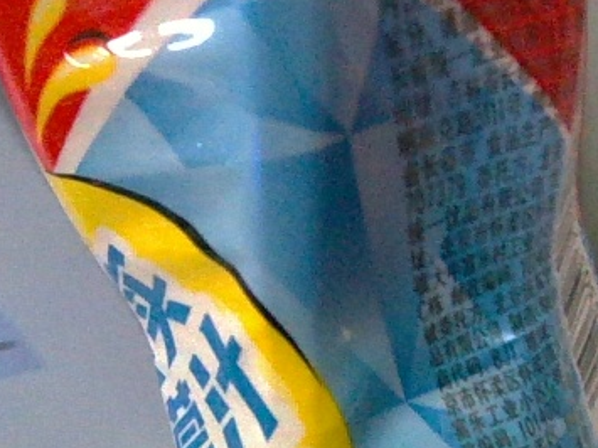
depth of the point at <364, 398>
[A] 16.8 cm [B] 6.0 cm [C] 10.1 cm
Answer:
B
How far do you reckon the point at <528, 378> is from the point at <571, 341>?
Answer:
0.8 cm.
Tell me the distance from the viewpoint to the point at <528, 378>.
[A] 3.1 cm [B] 6.3 cm
Answer:
B
How far is the point at <366, 347> from where the picture was taken?
[A] 6.0 cm [B] 28.1 cm [C] 13.0 cm [D] 60.7 cm
Answer:
A
